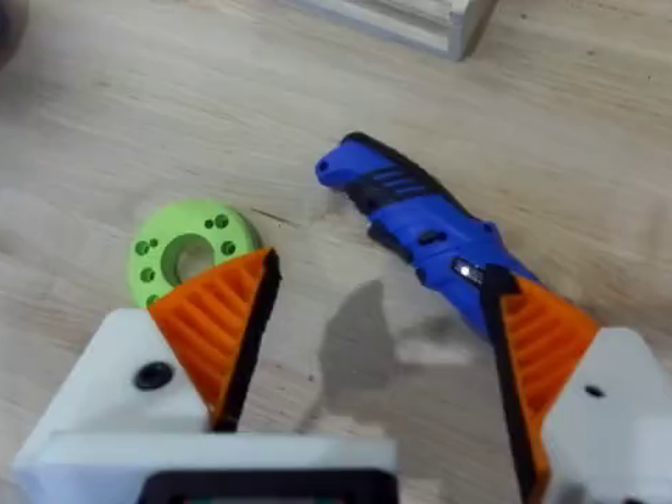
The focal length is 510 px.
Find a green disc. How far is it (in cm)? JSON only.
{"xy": [196, 224], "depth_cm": 34.1}
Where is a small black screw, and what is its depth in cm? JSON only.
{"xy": [153, 377], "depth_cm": 14.4}
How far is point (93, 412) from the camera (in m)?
0.133
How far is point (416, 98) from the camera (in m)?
0.362
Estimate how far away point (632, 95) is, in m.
0.344
